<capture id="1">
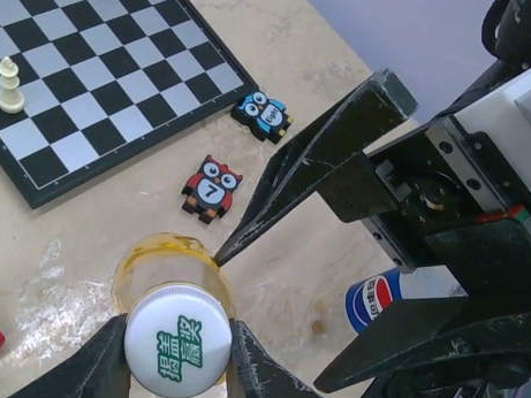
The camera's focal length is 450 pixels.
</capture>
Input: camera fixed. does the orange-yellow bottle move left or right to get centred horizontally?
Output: right
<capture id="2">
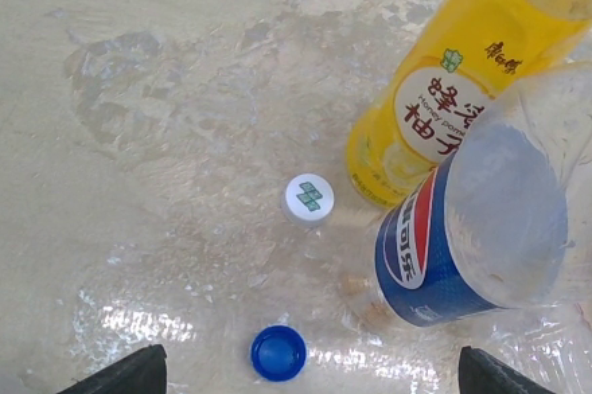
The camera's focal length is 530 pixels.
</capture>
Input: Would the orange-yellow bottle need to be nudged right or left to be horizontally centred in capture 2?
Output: left
